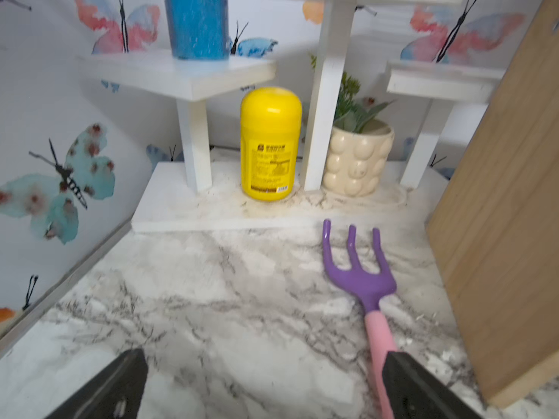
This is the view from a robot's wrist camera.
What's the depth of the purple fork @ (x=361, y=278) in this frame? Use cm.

25.9

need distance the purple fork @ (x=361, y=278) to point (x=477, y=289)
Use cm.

9.3

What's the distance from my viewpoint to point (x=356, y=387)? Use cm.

18.7

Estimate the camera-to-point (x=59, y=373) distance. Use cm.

17.3

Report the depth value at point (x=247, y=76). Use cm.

26.6

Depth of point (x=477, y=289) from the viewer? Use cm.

22.6

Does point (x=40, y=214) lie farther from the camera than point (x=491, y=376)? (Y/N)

Y

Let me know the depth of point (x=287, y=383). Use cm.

18.5

